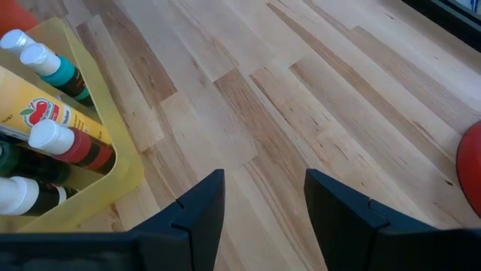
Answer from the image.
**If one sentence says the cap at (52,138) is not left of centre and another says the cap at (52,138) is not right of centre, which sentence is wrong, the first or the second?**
The first.

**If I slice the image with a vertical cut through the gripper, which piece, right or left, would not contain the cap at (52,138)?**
Right.

